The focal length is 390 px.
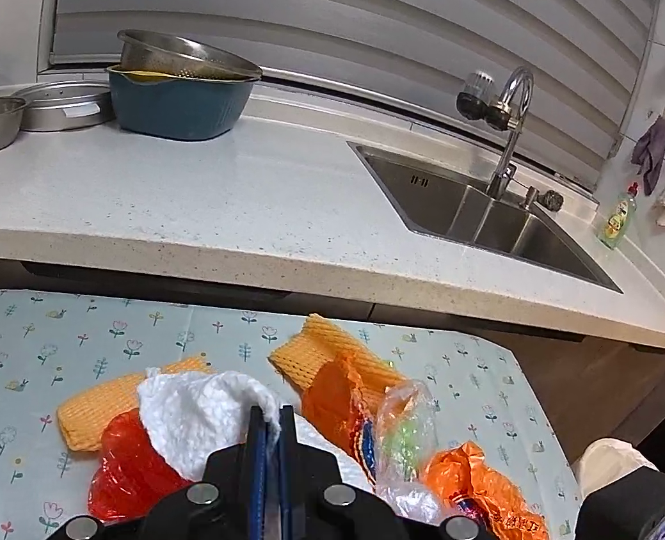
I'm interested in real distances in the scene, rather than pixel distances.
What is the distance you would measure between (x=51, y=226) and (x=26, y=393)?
0.555 feet

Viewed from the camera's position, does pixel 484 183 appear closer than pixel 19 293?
No

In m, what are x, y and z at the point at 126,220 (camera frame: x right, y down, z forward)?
(-0.205, -0.055, 0.357)

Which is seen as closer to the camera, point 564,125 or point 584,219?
point 564,125

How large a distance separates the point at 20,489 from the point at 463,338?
0.485 meters

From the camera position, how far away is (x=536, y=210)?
964 millimetres

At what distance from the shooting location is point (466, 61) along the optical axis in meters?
0.868

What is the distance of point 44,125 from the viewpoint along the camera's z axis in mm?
515

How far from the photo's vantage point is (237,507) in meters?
0.073

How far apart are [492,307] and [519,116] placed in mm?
577

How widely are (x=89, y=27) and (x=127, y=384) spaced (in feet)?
2.816

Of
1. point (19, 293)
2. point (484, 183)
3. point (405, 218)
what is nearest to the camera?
point (19, 293)

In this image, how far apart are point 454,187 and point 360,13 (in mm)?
469

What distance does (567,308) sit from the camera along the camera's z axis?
50.4 cm

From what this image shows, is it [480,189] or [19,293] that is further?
[480,189]

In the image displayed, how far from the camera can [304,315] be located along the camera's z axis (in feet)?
1.411

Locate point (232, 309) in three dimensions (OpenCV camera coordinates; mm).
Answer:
(-104, 41, 397)

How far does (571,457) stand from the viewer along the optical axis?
961mm

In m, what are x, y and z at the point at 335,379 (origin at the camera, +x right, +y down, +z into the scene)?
(0.003, 0.071, 0.250)

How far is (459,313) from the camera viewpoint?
18.23 inches

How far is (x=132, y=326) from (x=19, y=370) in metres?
0.120

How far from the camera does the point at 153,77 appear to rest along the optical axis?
50.3 centimetres

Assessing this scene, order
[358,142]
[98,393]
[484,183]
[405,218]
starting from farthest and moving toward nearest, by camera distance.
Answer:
[484,183]
[358,142]
[405,218]
[98,393]
